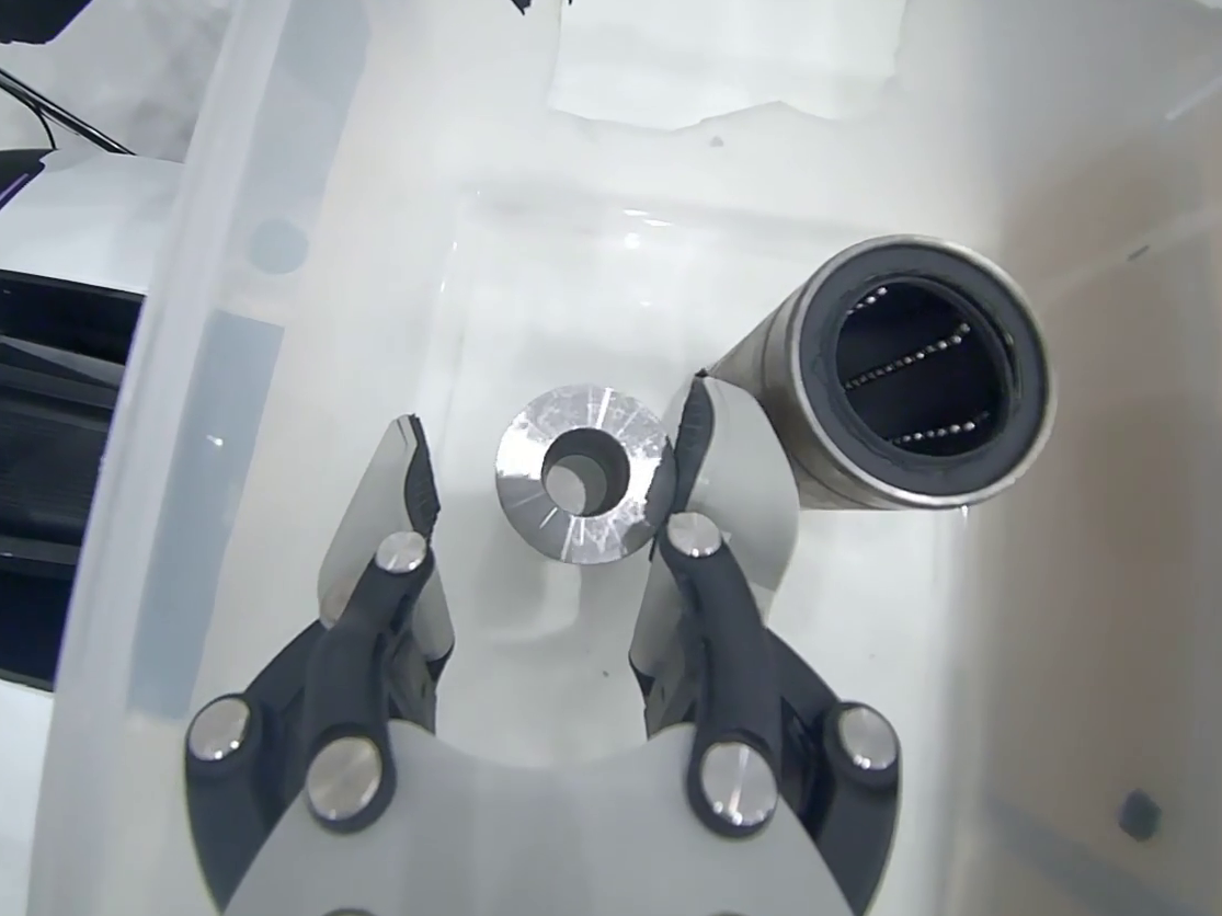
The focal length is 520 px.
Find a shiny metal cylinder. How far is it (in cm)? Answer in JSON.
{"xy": [900, 378], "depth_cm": 11.0}
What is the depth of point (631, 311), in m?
0.165
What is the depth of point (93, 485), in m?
0.450
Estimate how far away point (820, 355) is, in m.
0.093
